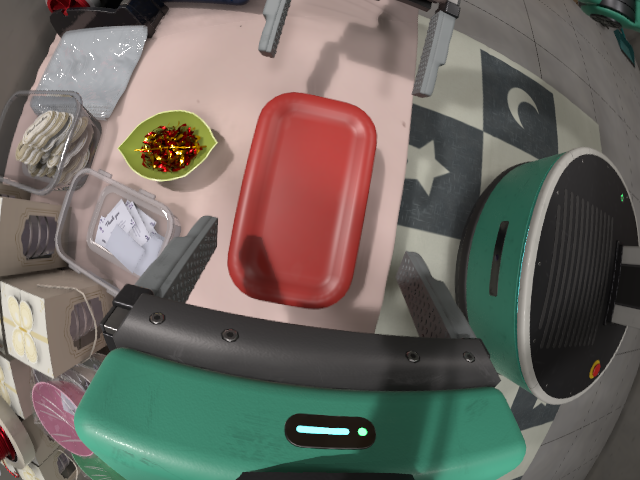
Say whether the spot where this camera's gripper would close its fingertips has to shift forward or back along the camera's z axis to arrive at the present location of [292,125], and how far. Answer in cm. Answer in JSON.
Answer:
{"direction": "forward", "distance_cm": 4.9}

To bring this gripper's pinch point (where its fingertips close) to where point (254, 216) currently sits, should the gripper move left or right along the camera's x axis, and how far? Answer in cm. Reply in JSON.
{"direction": "left", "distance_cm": 4.4}

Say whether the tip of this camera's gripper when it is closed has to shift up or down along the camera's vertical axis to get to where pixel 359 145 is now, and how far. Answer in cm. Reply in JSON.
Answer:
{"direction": "up", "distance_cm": 8.1}

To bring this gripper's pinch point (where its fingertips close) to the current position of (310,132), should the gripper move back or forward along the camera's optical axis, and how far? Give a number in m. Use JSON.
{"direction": "forward", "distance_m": 0.050}

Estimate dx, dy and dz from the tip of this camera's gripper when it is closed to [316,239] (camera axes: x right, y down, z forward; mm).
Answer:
(2, -6, 52)

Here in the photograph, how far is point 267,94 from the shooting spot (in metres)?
0.273

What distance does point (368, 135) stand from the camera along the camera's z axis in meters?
0.216

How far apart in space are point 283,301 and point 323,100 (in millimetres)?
162

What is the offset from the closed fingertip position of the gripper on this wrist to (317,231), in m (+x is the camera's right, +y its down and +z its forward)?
(0.003, -0.012, 0.052)

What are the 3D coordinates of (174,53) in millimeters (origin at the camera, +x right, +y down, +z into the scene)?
(-175, -224, 259)

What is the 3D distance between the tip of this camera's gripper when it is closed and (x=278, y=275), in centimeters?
6.0

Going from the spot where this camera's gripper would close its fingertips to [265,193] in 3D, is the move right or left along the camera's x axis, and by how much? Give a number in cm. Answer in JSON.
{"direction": "left", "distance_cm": 3.6}

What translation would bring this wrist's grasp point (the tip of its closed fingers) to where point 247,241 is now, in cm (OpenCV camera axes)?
(-4.9, -0.4, 4.3)

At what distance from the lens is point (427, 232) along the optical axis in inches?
24.62

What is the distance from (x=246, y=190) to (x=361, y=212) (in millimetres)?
89

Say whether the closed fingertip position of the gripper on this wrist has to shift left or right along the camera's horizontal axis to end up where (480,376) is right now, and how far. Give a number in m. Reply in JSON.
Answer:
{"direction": "right", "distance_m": 0.053}

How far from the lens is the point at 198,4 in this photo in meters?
0.260

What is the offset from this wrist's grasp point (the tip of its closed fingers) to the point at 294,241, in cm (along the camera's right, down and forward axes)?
(-1.4, -0.4, 5.0)

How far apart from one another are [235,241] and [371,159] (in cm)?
12.3

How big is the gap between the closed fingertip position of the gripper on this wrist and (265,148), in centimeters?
9.4
